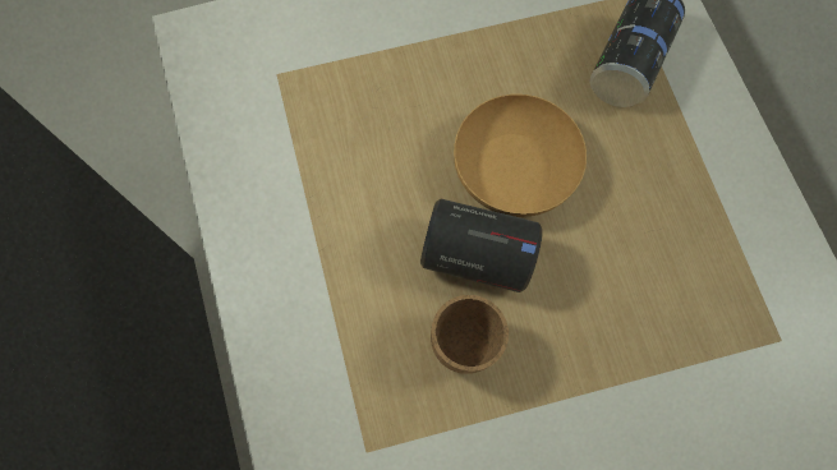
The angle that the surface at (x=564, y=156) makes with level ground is 37°.
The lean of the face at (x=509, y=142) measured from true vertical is 90°.
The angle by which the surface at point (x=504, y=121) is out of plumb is 55°.
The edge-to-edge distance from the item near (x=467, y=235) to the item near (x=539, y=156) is 0.6 cm.
